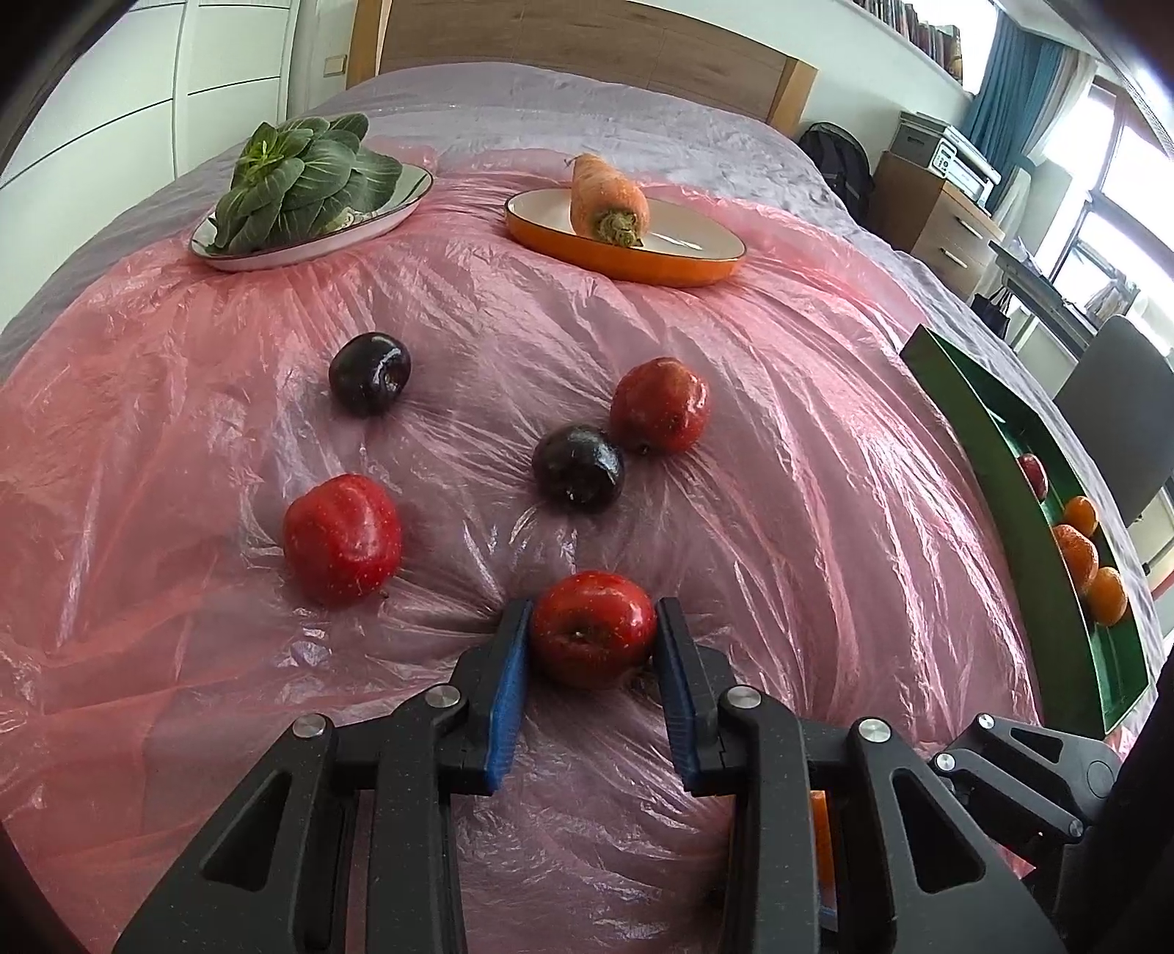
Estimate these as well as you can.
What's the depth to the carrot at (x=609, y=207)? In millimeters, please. 225
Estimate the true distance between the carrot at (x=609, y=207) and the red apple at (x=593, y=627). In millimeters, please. 236
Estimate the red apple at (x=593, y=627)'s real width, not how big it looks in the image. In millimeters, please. 29
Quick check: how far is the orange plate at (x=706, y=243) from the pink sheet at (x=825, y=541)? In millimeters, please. 256
